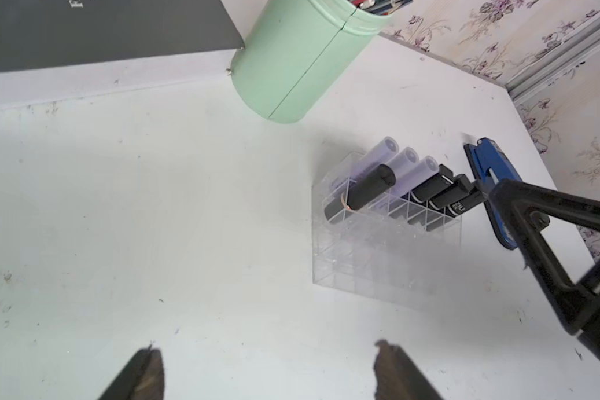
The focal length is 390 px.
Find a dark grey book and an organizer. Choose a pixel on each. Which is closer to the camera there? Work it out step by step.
Dark grey book: at (34, 8), depth ~ 30.8 cm
Organizer: at (381, 259), depth ~ 41.0 cm
Compare the depths: 30.8 < 41.0
Closer: dark grey book
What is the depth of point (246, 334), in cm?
30.6
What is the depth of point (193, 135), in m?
0.38
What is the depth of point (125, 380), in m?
0.08
